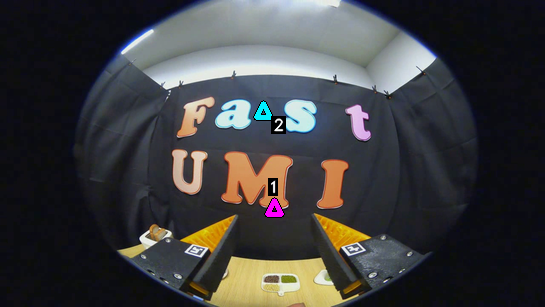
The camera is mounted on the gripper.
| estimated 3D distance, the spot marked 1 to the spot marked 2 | 0.62 meters. |
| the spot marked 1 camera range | 0.67 meters. |
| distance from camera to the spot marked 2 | 0.77 meters. |
